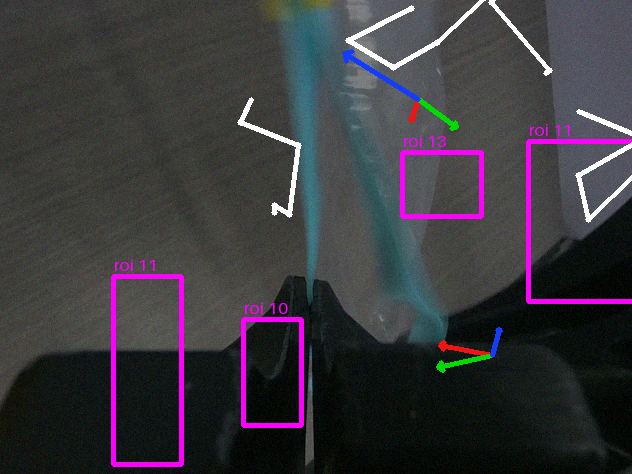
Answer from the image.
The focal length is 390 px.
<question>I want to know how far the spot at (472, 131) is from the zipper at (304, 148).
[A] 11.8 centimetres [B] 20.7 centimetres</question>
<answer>[B] 20.7 centimetres</answer>
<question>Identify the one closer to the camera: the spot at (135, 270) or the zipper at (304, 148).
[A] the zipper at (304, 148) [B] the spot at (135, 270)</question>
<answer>[B] the spot at (135, 270)</answer>
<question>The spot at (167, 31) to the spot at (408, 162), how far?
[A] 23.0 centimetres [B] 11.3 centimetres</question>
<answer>[A] 23.0 centimetres</answer>
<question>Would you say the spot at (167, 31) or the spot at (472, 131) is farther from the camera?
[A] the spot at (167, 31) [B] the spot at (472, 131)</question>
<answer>[B] the spot at (472, 131)</answer>
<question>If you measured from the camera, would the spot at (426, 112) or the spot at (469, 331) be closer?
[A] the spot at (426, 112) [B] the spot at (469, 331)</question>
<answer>[B] the spot at (469, 331)</answer>
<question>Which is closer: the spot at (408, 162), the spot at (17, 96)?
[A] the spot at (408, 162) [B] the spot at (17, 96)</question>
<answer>[B] the spot at (17, 96)</answer>
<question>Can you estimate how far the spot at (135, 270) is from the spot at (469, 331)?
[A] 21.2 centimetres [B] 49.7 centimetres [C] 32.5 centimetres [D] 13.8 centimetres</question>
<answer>[A] 21.2 centimetres</answer>
